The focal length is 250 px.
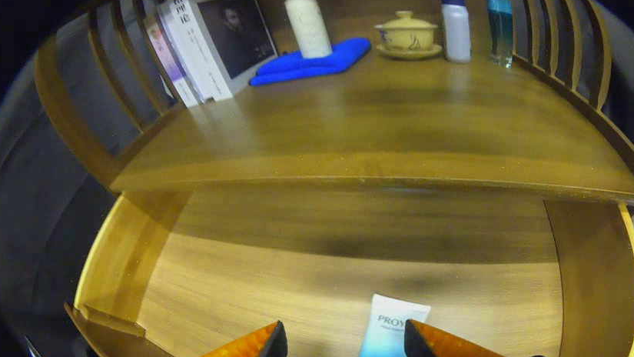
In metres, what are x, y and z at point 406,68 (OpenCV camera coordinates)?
(0.096, -0.148, 0.250)

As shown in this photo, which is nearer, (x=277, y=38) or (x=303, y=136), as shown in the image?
(x=303, y=136)

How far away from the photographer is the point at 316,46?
300 millimetres

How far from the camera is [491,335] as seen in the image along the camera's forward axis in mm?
124

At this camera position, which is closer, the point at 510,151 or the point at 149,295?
the point at 510,151

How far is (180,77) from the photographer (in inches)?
12.56

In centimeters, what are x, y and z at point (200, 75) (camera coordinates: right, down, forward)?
(-16.2, -17.1, 29.9)

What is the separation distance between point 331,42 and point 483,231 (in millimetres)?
391

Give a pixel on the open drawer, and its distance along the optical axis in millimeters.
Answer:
(130,263), 238 millimeters

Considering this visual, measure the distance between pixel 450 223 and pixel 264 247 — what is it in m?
0.191

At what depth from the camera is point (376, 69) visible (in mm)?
263

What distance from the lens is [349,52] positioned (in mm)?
296

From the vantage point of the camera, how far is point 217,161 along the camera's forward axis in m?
0.192

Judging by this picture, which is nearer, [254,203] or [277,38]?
[254,203]

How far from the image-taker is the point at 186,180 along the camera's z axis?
190 millimetres

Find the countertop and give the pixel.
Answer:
[379, 141]

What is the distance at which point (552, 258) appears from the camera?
0.146m

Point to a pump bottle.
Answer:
(307, 15)

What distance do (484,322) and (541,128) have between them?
182mm

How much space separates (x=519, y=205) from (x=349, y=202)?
0.188 m

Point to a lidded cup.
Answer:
[407, 32]

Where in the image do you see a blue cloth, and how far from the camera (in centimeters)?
(310, 62), 28.2 centimeters
